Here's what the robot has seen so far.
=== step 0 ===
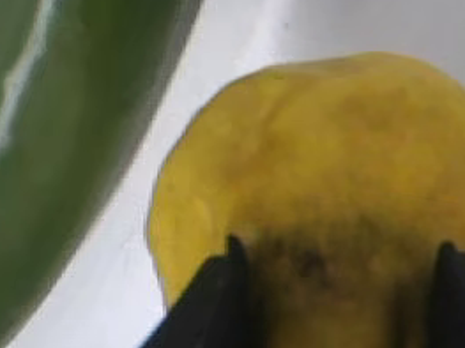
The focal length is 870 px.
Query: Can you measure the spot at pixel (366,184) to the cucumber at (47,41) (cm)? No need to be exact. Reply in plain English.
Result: roughly 9 cm
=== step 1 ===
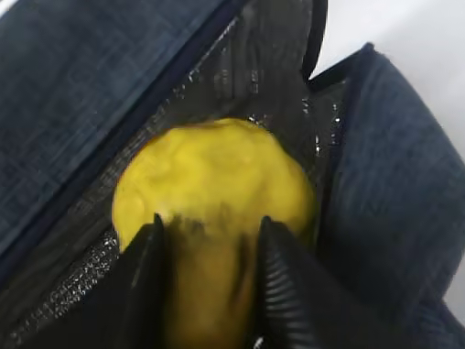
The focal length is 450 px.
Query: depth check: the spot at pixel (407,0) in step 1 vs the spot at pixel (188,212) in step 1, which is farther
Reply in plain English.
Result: The spot at pixel (407,0) in step 1 is more distant.
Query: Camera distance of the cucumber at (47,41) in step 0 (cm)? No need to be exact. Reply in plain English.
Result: The depth is 19 cm.
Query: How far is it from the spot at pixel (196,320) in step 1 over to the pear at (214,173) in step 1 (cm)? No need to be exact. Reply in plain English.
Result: About 4 cm, straight-line.
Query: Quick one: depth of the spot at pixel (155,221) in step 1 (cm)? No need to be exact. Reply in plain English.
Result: I'd estimate 11 cm.
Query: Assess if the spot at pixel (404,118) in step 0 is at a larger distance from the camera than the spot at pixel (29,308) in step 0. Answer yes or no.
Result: No.
